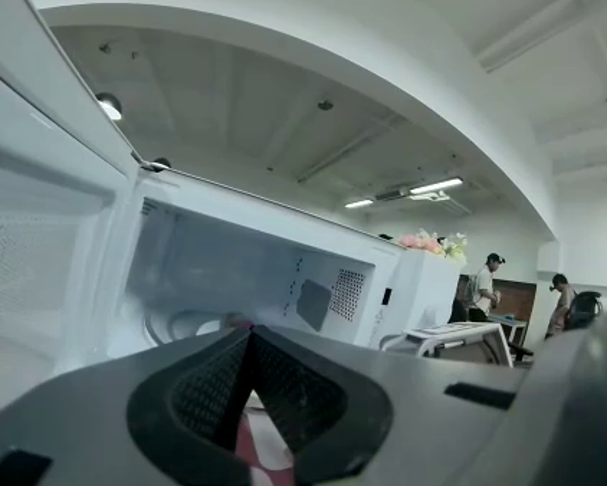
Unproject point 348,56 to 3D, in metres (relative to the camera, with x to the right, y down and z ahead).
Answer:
(0.346, -1.108, 1.079)

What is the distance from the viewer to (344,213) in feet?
19.952

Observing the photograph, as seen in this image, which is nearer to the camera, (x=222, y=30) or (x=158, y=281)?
(x=158, y=281)

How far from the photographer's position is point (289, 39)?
96.2cm

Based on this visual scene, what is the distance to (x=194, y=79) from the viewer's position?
2.469 m

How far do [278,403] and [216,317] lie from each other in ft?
1.130

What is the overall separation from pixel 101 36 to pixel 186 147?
10.235 feet

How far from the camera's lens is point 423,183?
4.302 metres

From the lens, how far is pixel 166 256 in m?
0.384

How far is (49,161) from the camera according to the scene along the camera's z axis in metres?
0.042

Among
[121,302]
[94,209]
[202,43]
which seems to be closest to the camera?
[94,209]

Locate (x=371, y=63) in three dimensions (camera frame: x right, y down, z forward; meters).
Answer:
(0.506, -1.107, 1.146)

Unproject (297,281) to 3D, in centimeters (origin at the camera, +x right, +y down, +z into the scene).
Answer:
(-1.3, 8.3, 47.9)

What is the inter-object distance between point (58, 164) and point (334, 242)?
24.6 cm

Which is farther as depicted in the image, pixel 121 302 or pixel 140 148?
pixel 140 148

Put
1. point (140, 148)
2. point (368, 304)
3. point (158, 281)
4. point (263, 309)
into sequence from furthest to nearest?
point (140, 148)
point (263, 309)
point (158, 281)
point (368, 304)

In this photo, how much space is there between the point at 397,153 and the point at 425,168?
0.723 metres

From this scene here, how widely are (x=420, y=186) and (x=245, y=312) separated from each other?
468.1 centimetres

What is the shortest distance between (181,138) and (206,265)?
17.254ft

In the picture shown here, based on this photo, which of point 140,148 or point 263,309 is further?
point 140,148

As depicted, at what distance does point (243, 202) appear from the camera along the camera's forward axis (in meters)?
0.207

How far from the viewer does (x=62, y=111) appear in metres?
0.039

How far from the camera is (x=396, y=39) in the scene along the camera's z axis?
1262mm
